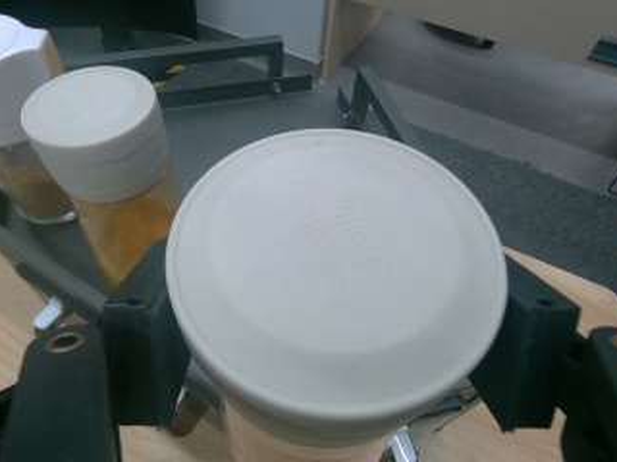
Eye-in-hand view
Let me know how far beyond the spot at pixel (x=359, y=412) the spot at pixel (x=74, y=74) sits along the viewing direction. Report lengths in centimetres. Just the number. 12.6
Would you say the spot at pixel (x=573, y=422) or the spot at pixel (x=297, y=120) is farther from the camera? spot at pixel (x=297, y=120)
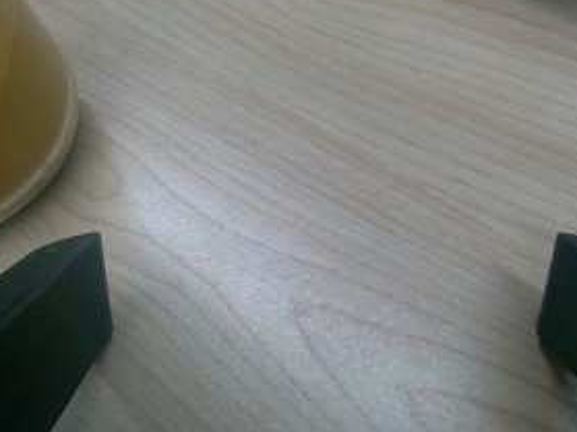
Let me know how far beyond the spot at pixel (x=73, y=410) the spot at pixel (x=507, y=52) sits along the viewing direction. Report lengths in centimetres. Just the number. 5.2
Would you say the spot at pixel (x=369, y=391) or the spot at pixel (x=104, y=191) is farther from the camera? spot at pixel (x=104, y=191)
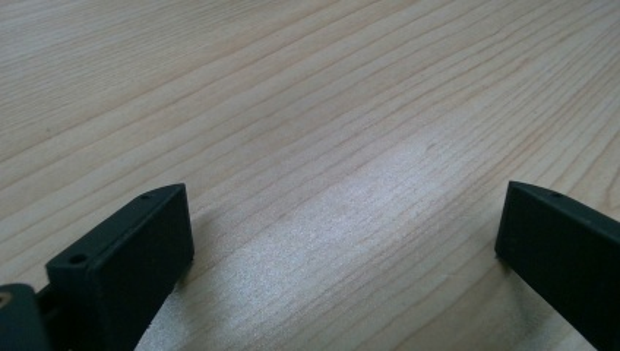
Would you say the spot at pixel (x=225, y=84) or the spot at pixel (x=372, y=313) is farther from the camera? spot at pixel (x=225, y=84)
